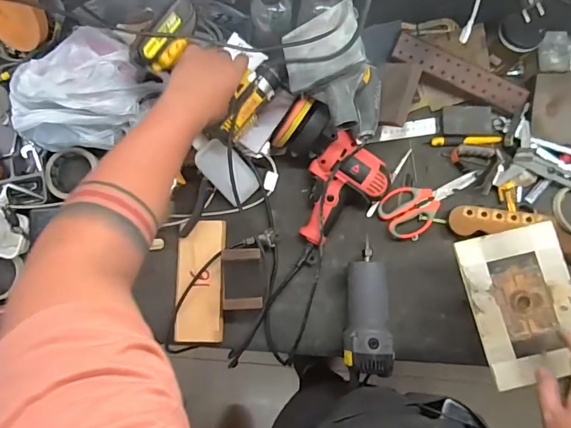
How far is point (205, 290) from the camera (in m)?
0.691
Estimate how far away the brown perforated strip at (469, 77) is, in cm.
71.9
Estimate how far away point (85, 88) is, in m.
0.626
